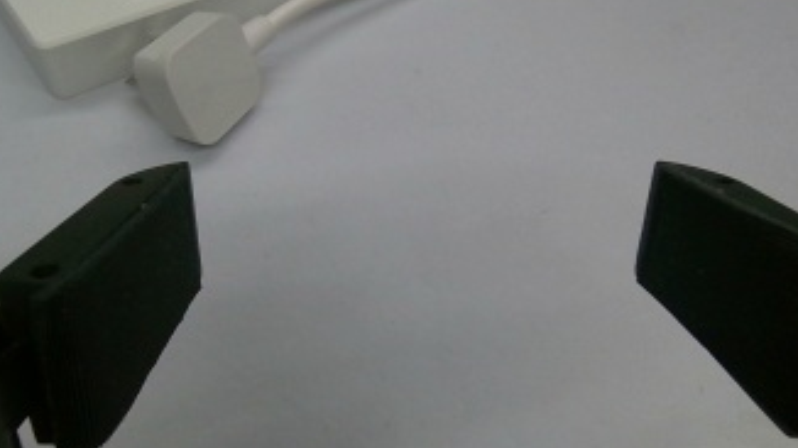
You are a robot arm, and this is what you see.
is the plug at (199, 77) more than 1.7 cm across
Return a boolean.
True
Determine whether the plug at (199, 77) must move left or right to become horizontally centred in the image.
Right.
